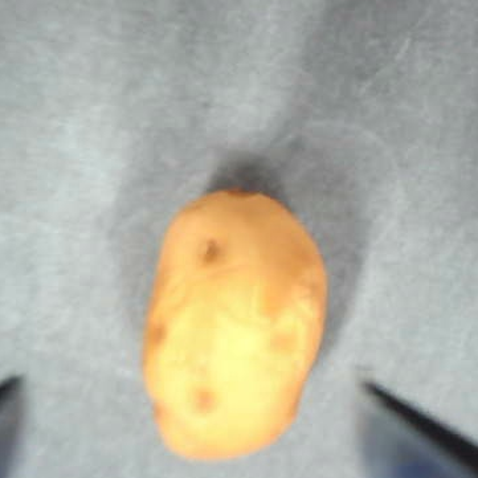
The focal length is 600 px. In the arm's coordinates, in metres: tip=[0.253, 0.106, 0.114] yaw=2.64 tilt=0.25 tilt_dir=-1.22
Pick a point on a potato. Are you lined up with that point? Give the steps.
Potato: at (236, 314)
Where the gripper would land: (227, 323)
Offset right in the image ≈ 0.002 m
Offset up in the image ≈ 0.003 m
Image right, in the arm's axes = (cos(yaw), sin(yaw)) = (cos(2.64), sin(2.64)) = (-0.877, 0.481)
Image up, in the arm's axes = (-sin(yaw), cos(yaw)) = (-0.481, -0.877)
Move = offset right × image right + offset up × image up = 0.002 × (-0.877, 0.481) + 0.003 × (-0.481, -0.877) = (-0.003, -0.002) m
New position = tip + move = (0.253, 0.106) + (-0.003, -0.002) = (0.250, 0.104) m
Length of the move = √((-0.003)² + (-0.002)²) = 0.004 m
Lined up (within 0.02 m)? 0.004 < 0.02, so yes
